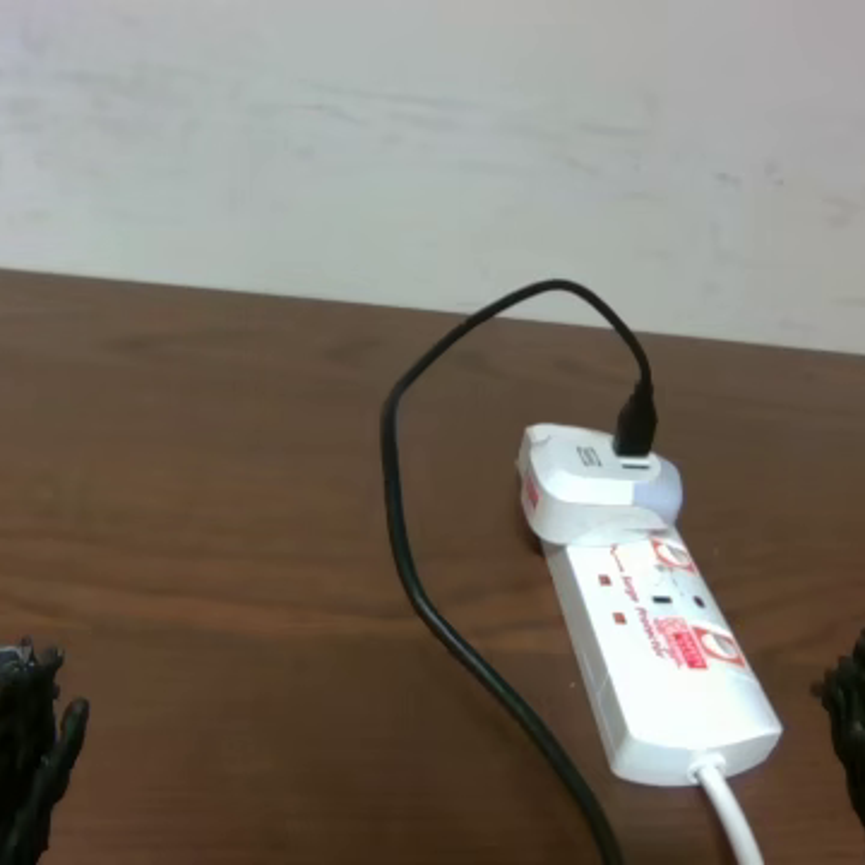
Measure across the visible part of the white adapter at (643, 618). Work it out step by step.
True size ~ 16.2 cm
Edges: (566, 429), (720, 804)
Size in the image = sqrt((720 - 566)**2 + (804 - 429)**2) = 405 px
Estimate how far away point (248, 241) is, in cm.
58.4
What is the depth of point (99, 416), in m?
0.427
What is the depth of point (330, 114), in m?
0.541
